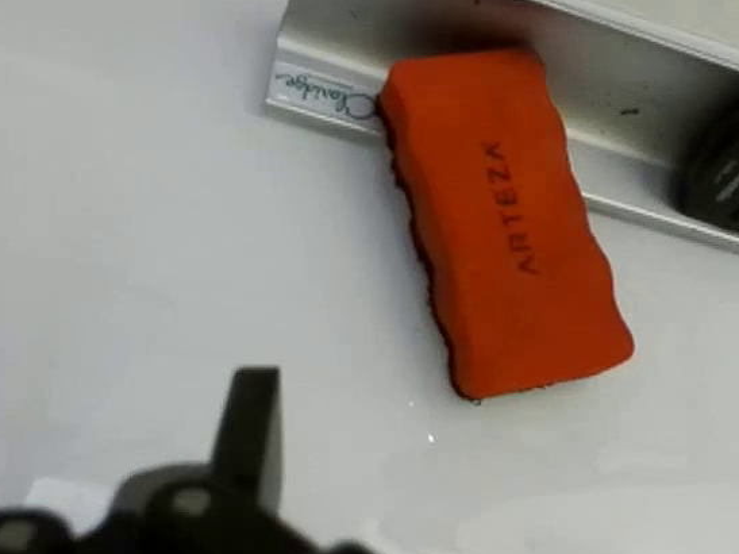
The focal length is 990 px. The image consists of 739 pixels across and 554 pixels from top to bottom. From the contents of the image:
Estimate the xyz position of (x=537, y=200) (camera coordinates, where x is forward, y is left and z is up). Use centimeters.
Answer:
(31.2, -5.2, 2.4)

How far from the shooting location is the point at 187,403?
301mm

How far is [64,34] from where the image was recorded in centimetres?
32.7

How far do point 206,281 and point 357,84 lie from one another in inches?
3.44

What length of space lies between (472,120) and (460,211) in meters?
0.033

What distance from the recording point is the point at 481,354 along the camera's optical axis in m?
0.304

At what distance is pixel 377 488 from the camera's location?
1.023 ft

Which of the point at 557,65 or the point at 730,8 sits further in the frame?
the point at 730,8

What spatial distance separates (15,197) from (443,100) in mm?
138

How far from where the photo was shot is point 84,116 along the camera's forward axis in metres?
0.319

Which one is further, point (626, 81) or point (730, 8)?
point (730, 8)

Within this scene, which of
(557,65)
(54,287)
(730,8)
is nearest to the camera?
(54,287)

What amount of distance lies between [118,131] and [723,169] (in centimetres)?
21.2

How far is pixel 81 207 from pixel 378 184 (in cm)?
10.0

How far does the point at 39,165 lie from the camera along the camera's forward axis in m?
0.310

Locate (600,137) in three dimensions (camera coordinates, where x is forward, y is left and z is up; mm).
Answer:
(371, -86, 52)

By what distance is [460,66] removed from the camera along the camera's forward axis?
0.331 meters

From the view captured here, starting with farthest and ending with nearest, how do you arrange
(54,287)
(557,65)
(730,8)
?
(730,8)
(557,65)
(54,287)

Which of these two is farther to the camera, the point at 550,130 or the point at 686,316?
the point at 686,316

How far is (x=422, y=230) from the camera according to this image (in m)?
0.316

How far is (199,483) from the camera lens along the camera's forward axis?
11.7cm

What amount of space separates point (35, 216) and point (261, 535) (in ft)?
0.729

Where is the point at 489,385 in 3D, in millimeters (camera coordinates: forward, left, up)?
(308, -37, -34)
